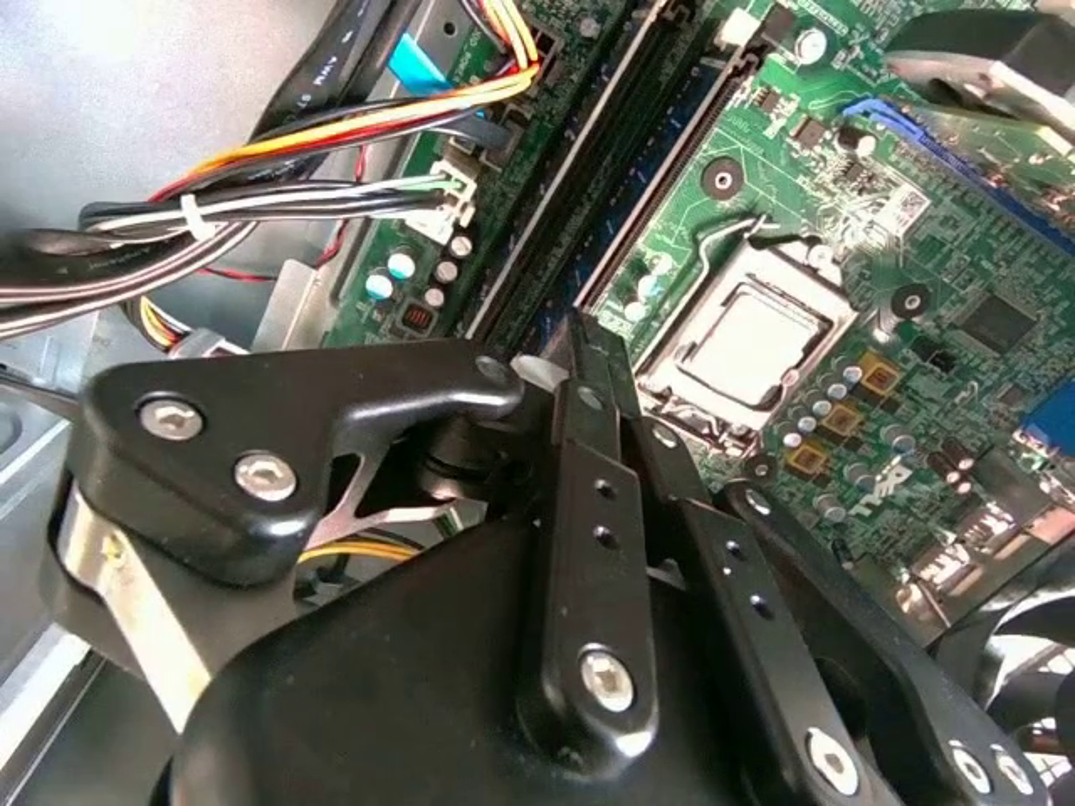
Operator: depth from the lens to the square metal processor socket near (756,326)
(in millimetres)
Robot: around 206 mm
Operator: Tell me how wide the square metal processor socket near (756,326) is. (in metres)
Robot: around 0.059 m
